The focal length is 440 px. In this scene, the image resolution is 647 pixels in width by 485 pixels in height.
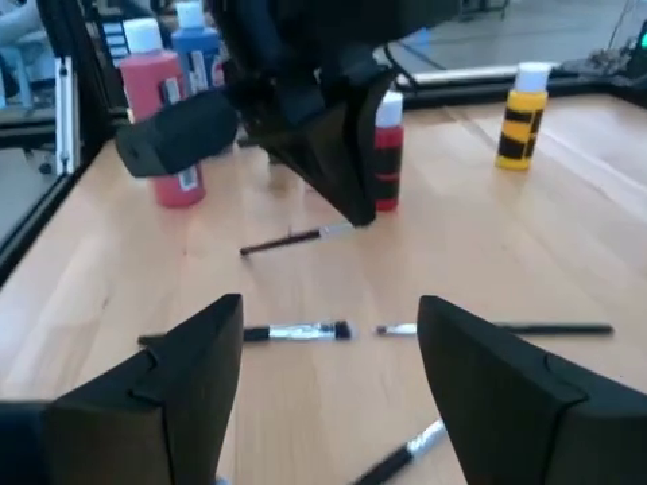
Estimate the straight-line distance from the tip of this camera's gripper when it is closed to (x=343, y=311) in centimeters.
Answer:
18.7

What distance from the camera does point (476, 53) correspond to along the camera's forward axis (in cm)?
432.2

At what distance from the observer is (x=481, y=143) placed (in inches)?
20.46

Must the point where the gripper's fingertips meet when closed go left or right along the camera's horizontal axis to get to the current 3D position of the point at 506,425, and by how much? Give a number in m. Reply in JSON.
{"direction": "right", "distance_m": 0.026}

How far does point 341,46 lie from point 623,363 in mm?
231

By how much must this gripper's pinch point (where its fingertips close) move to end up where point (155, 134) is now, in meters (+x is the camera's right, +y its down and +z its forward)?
(-0.061, -0.055, 0.037)

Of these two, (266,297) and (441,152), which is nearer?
(266,297)

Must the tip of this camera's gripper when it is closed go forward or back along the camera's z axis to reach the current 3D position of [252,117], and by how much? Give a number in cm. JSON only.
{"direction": "forward", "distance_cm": 8.6}

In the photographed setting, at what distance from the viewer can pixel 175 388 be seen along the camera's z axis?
61 millimetres

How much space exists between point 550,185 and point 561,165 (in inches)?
2.15

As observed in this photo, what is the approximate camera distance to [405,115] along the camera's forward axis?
0.610 metres

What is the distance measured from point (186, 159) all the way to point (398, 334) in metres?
0.176

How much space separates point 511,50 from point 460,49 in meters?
0.474

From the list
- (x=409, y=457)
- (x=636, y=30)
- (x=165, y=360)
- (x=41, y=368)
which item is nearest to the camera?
(x=165, y=360)

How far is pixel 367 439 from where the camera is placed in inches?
8.60

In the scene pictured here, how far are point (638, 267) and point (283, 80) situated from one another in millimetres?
292

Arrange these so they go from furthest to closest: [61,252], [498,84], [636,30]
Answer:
[636,30] → [498,84] → [61,252]

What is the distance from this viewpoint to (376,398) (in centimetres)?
23.8

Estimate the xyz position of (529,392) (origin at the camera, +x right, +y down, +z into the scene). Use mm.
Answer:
(31, 22, 67)

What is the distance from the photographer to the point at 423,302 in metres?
0.107

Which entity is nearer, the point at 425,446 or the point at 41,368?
the point at 425,446

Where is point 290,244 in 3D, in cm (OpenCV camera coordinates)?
(-2.8, 0.2, 36.1)

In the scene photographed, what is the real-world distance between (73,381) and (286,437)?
0.133 metres

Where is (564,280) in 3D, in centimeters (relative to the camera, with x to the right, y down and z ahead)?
(16.7, 2.7, 31.6)

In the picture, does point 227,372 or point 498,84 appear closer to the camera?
point 227,372

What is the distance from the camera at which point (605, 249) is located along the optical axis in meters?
0.344

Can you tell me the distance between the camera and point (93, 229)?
392mm
